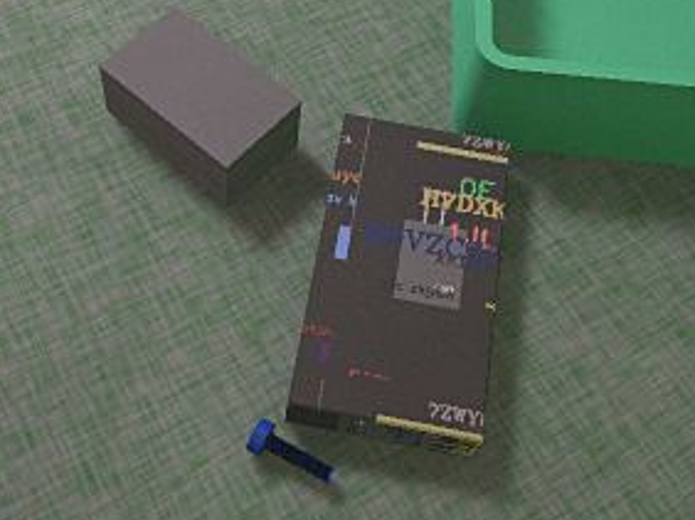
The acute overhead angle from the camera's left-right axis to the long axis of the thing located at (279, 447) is 27 deg.
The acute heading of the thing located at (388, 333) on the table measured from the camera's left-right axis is 81 deg.
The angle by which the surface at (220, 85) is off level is 0 deg.
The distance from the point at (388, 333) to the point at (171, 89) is 0.116 m.
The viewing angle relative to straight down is 27 deg.
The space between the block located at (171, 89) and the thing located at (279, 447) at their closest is 0.082 m.
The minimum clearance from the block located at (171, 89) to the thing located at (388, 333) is 0.016 m.
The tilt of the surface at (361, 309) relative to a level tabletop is 0 deg.
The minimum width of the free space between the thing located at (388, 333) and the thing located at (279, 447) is 0.004 m.
